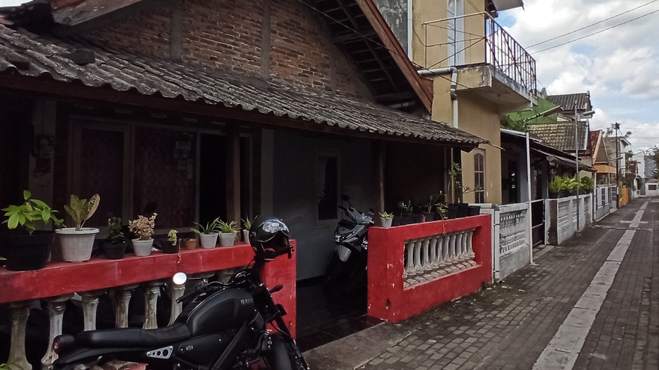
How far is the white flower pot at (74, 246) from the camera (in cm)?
333.2
